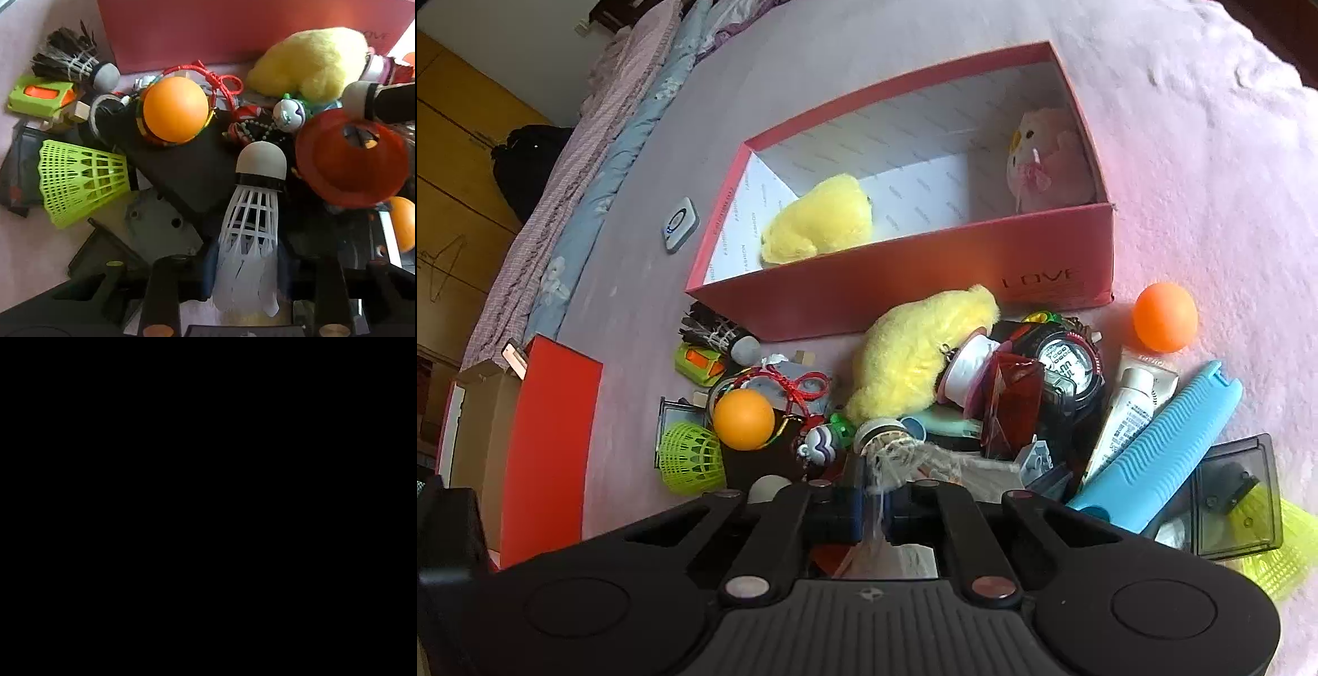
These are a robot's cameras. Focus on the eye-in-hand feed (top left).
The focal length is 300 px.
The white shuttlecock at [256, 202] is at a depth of 13.8 centimetres.
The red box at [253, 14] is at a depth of 21.0 centimetres.
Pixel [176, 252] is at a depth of 20.1 centimetres.
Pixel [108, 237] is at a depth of 20.4 centimetres.
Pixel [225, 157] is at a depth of 18.7 centimetres.
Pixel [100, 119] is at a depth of 20.5 centimetres.
